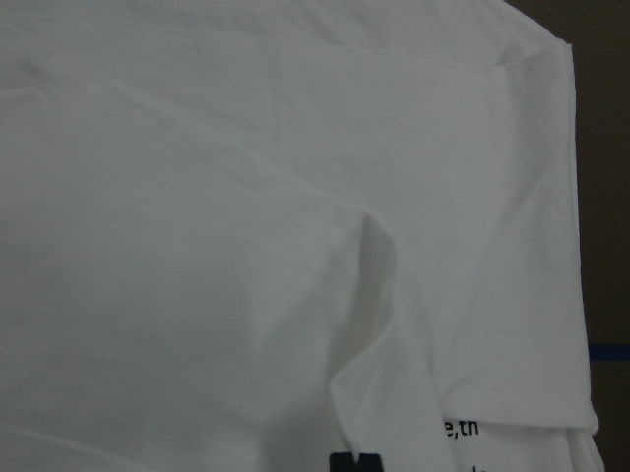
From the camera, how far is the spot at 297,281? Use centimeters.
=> 20.8
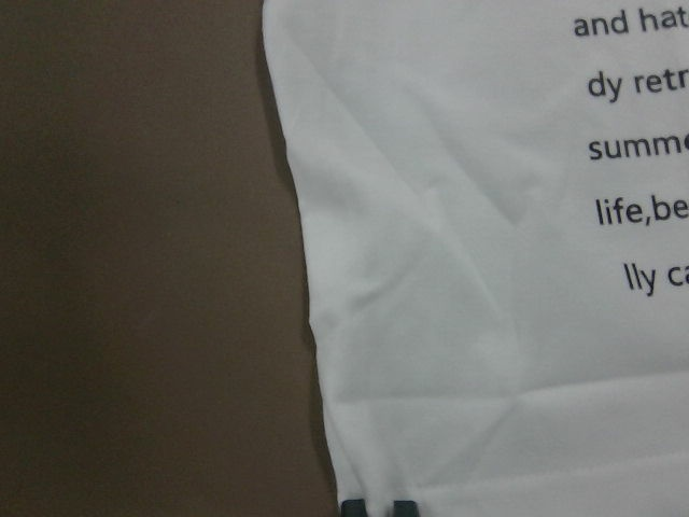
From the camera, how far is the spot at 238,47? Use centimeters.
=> 16.8
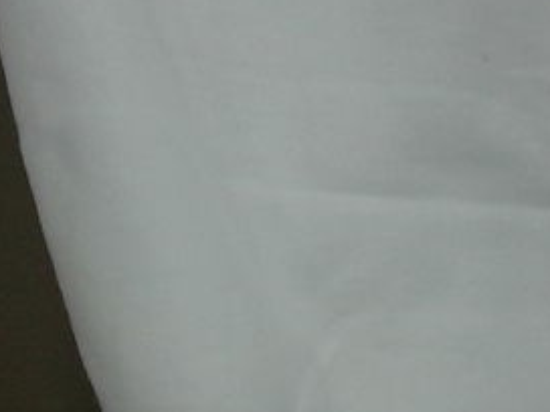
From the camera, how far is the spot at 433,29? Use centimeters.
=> 22.7
